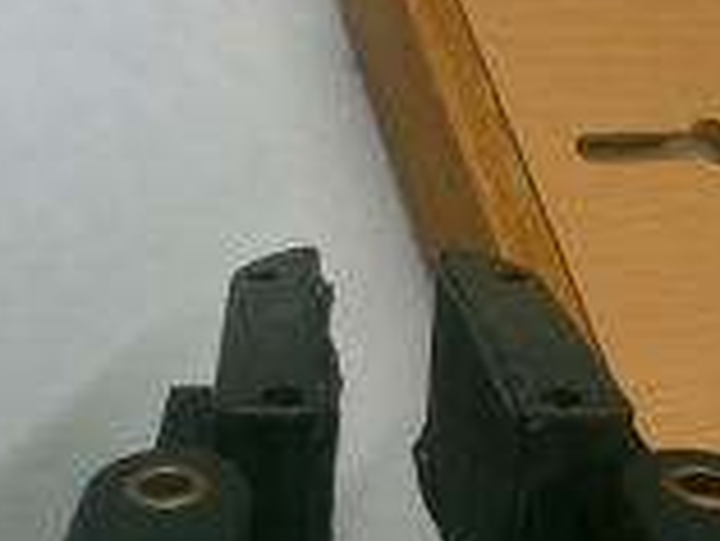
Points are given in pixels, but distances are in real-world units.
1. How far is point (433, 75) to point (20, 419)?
0.074 m
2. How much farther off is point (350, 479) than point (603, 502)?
0.052 m
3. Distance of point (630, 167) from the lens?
0.151 m
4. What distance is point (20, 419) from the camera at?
0.122 m
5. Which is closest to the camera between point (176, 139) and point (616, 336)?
point (616, 336)
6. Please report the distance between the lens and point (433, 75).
0.146 m
